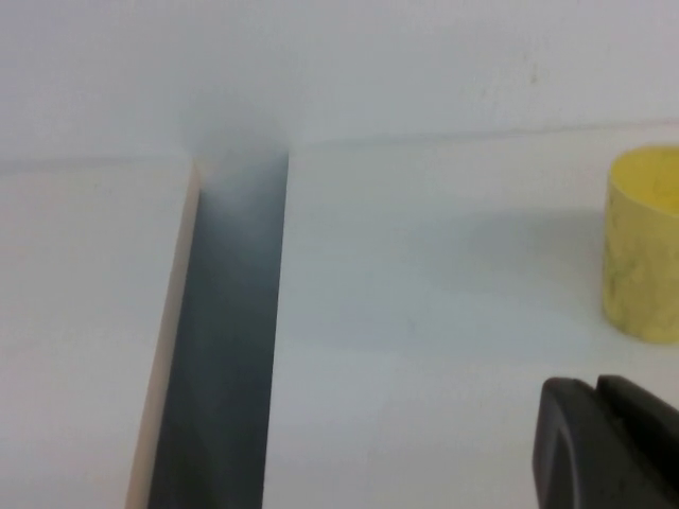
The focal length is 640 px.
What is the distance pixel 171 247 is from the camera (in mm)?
503

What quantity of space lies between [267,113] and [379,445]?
35.7 centimetres

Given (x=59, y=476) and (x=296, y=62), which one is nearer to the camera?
(x=59, y=476)

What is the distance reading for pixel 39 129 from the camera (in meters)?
0.60

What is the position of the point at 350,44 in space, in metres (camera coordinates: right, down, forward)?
(0.013, -0.188, 0.552)

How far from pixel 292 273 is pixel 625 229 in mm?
219

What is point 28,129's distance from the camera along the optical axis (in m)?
0.60

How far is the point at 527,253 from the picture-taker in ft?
1.49

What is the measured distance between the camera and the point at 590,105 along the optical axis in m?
0.58

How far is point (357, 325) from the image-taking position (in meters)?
0.41

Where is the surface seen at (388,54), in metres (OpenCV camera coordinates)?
(0.046, -0.181, 0.557)

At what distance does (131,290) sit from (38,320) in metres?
0.06

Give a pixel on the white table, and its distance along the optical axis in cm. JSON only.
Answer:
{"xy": [424, 319], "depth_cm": 40.7}

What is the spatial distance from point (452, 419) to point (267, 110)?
355 mm

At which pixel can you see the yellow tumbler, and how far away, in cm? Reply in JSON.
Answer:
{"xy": [642, 242], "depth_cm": 34.1}

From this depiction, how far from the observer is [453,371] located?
1.211 feet

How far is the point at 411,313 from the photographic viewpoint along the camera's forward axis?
16.25 inches

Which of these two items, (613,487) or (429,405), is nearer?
(613,487)

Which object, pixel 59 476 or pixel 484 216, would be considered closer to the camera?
pixel 59 476
